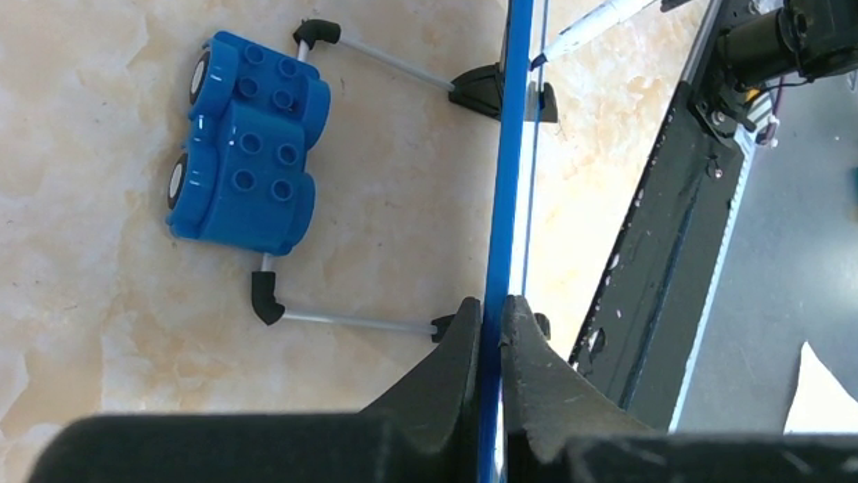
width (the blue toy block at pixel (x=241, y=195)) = 49 millimetres.
